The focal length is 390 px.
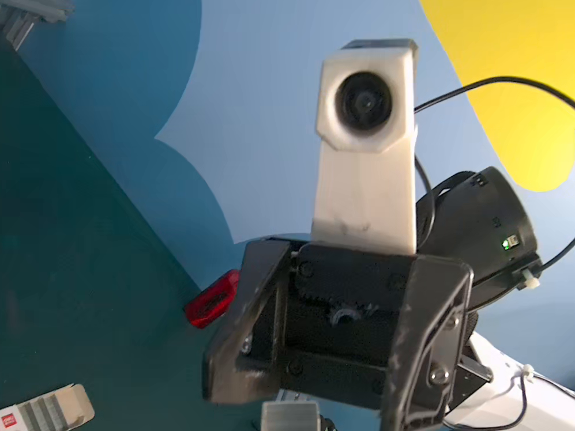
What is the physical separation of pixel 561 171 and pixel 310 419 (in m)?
0.629

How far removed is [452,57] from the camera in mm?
570

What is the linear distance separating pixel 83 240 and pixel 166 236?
17.8cm

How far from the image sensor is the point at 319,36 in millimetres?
597

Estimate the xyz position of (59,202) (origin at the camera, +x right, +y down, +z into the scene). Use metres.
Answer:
(-0.304, -0.012, 0.525)

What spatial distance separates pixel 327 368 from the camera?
169 mm

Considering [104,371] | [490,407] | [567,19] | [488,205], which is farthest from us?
[567,19]

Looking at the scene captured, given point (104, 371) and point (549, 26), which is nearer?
point (104, 371)

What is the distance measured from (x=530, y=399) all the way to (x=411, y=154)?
23.7cm

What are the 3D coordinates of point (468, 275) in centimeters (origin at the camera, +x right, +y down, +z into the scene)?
(6.8, 2.2, 14.4)

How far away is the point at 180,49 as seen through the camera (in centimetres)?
63.0

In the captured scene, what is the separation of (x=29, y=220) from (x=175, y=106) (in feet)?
0.897

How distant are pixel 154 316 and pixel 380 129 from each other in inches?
18.79

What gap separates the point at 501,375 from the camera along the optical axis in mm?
268

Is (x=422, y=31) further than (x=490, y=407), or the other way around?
(x=422, y=31)

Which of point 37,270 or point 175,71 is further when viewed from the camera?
point 175,71

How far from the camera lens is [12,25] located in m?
0.634

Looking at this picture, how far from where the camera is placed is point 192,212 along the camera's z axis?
2.207 feet

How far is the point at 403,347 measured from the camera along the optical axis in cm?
12.6

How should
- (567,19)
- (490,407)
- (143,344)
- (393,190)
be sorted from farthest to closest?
(567,19), (143,344), (490,407), (393,190)

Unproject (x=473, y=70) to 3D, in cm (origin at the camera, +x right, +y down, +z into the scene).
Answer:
(25.4, -17.8, 56.8)

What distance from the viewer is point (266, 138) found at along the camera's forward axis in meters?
0.635

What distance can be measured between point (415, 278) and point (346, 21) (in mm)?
518
